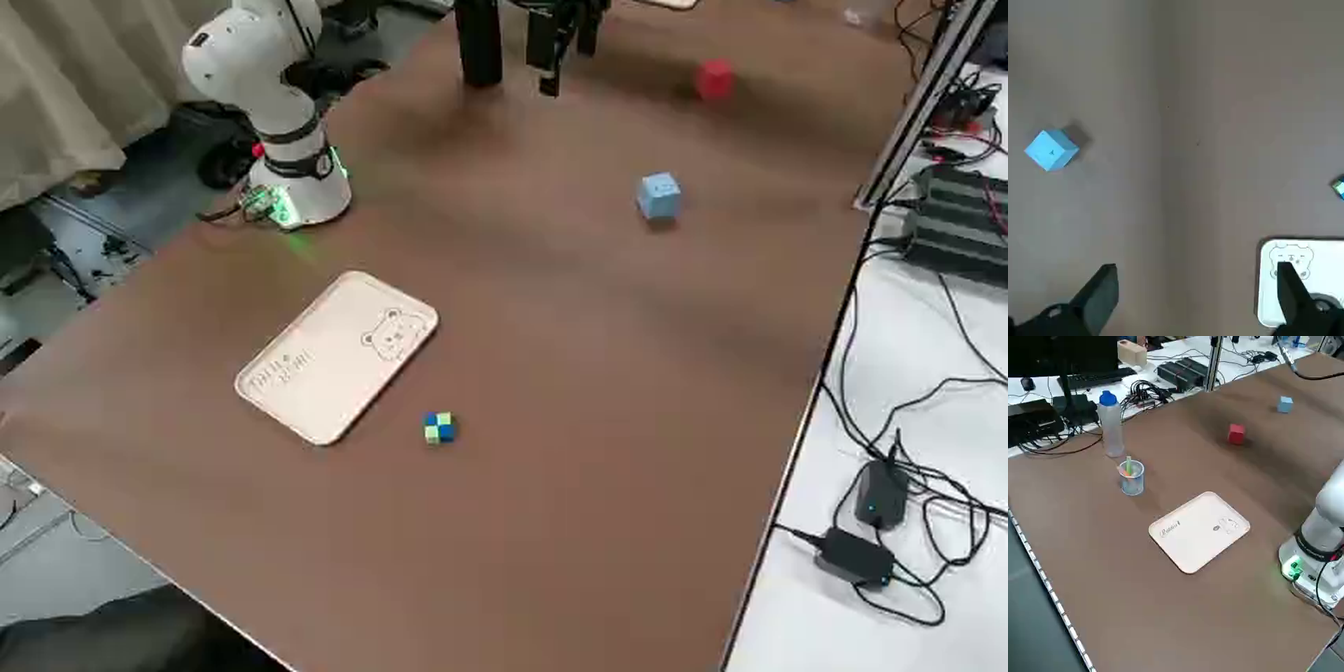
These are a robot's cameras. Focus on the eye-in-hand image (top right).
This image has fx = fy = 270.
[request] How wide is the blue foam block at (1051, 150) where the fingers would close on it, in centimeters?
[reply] 8.4 cm.
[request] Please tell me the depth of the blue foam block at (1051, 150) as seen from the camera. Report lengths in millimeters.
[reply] 538 mm.
